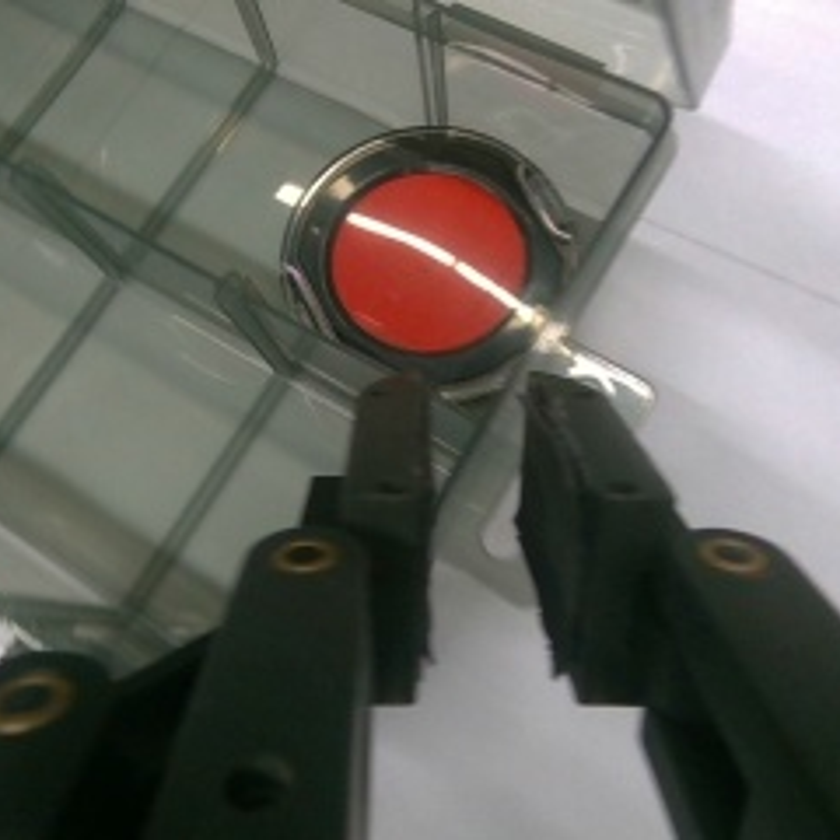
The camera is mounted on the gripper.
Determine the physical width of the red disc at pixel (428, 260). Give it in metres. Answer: 0.040 m.
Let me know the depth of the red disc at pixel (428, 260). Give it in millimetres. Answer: 155 mm.
